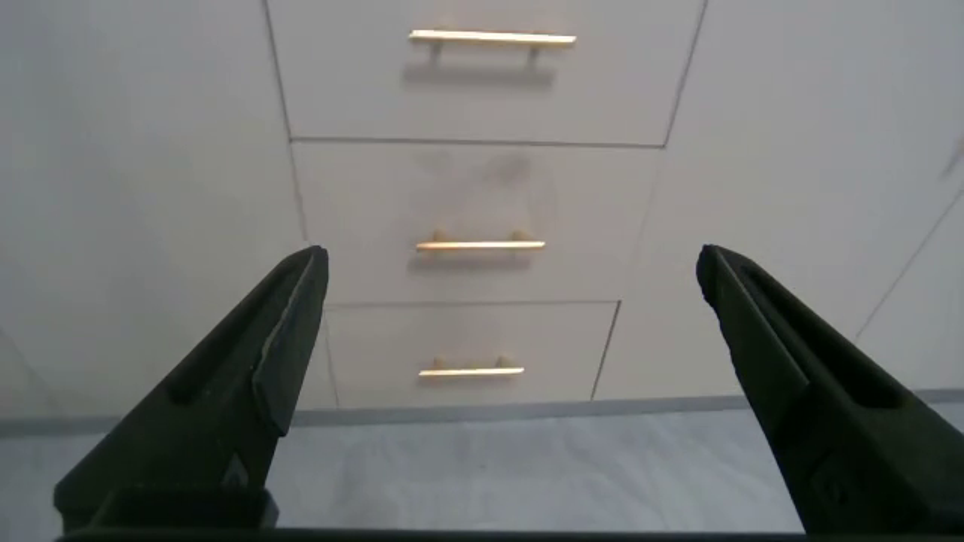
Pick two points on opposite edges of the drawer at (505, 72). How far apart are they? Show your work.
Physical size ≈ 40.2 cm
Endpoints: (280, 72), (683, 72)
Apparent size = 683 - 280 = 403 px
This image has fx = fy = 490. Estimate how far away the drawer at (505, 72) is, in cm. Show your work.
Distance = focal length · physical size / apparent size = 490 · 40.2 / 403 = 48.9 cm
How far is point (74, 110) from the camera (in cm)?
46.4
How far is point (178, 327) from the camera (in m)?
0.646
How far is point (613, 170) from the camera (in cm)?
57.2
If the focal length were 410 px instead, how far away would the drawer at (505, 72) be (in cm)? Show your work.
Distance = focal length · physical size / apparent size = 410 · 40.2 / 403 = 40.9 cm
